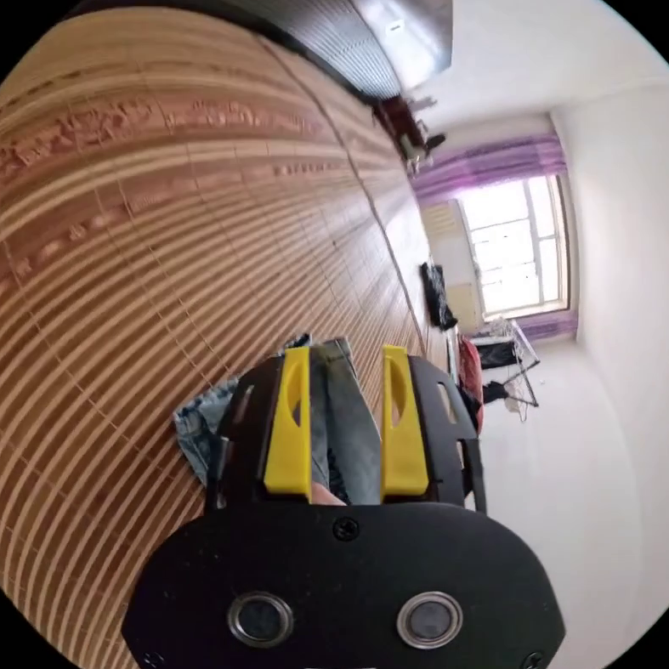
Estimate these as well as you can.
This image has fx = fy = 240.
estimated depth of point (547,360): 11.4 feet
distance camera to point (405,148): 5.5 feet
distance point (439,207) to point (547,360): 11.4 feet
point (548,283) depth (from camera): 11.3 feet
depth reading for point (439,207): 12.0 feet
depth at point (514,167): 8.5 feet
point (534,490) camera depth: 6.8 feet
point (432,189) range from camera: 11.3 feet
